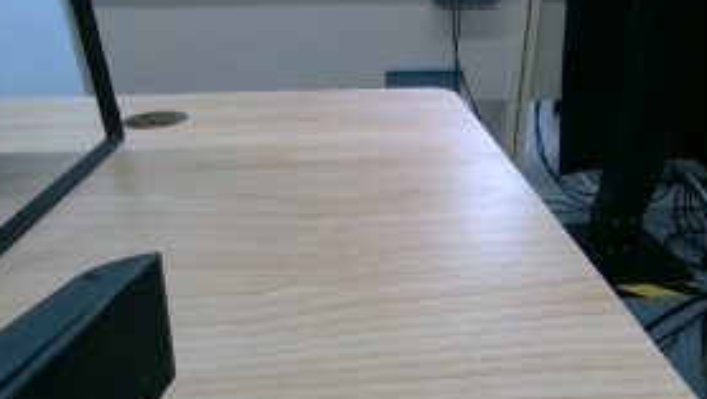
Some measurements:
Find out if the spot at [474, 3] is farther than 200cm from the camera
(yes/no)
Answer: no
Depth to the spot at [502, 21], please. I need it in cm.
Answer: 143.6
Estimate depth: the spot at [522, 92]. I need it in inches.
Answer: 59.0
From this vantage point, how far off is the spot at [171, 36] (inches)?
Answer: 59.3
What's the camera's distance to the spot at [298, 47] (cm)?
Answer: 150.0
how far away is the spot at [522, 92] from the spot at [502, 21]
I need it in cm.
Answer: 19.6
